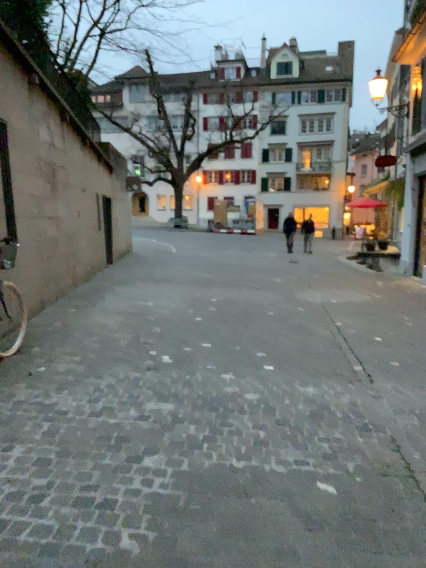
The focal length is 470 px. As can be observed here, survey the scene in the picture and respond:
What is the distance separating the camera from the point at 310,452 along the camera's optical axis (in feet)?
9.19

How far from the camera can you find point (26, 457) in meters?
2.61

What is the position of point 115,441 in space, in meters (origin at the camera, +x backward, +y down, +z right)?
(-2.82, 0.97, -0.57)

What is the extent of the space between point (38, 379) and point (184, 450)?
164 centimetres

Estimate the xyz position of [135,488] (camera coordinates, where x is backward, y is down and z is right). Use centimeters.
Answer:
(-235, 104, -38)

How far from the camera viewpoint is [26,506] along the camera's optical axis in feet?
7.17

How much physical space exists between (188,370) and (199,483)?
1807 millimetres

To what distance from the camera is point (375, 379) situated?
4.18 metres

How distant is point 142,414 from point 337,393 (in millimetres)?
1605

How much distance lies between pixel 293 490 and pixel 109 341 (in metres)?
3.03

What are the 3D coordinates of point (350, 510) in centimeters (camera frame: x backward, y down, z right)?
(-225, 110, 66)

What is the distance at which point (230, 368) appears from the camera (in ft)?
14.2

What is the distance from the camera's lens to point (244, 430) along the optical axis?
10.1ft

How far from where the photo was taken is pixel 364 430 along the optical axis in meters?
3.14

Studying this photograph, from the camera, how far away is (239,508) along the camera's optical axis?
2.24 m

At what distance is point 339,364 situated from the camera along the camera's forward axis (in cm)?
457
